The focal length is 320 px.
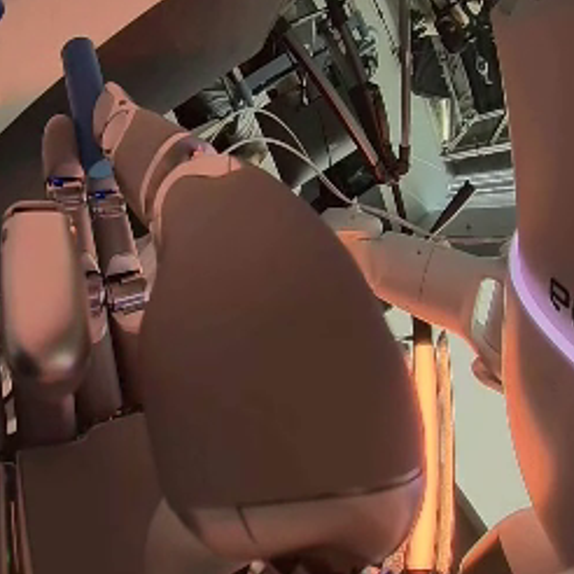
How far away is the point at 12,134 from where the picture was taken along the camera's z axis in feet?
0.628

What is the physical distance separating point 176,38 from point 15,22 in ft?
0.676

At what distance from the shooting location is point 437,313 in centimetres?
43.3

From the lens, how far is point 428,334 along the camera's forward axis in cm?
67.7

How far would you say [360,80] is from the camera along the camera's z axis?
25.53 inches

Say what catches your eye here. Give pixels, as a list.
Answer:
- blue cylindrical peg [82,103]

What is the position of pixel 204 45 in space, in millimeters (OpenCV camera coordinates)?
(-91, -244, 338)

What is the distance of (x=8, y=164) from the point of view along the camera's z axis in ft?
0.775

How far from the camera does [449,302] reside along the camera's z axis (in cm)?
41.8

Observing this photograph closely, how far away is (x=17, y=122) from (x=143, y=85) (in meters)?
0.178

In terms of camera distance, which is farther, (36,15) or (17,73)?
(17,73)

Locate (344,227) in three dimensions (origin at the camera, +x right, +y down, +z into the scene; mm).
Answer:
(92, -72, 501)

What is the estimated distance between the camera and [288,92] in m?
1.480

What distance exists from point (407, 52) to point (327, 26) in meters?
0.210

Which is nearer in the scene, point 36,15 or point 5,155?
point 36,15

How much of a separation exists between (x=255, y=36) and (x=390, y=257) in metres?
0.347

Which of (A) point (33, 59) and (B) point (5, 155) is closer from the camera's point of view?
(A) point (33, 59)

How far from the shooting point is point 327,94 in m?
0.590
